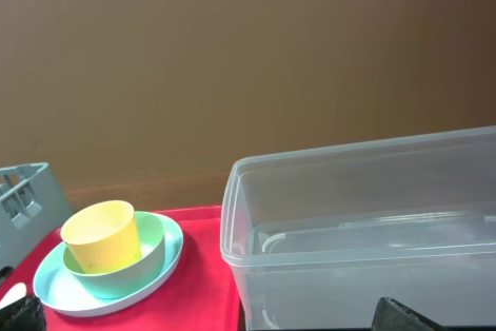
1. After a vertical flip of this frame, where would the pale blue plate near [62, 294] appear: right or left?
Left
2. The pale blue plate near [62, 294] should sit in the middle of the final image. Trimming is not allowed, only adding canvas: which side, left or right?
Left
